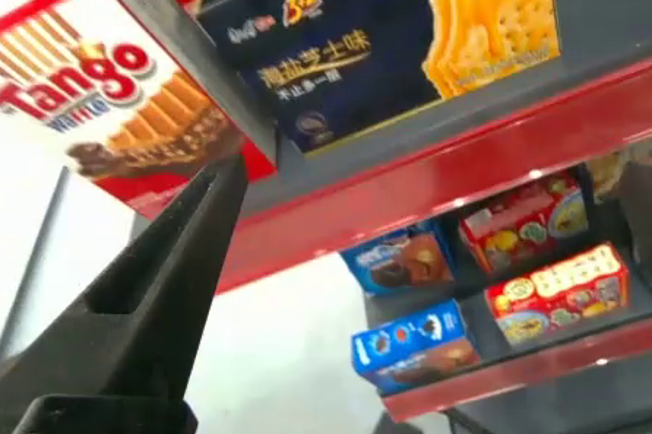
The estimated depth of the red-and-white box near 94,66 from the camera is 22.0 cm.
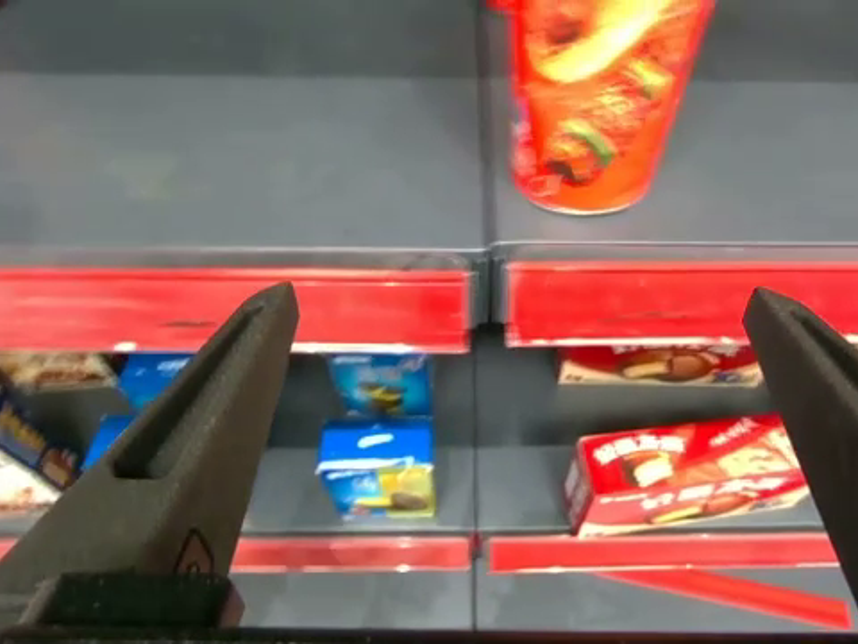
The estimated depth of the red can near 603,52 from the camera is 21.7 cm.
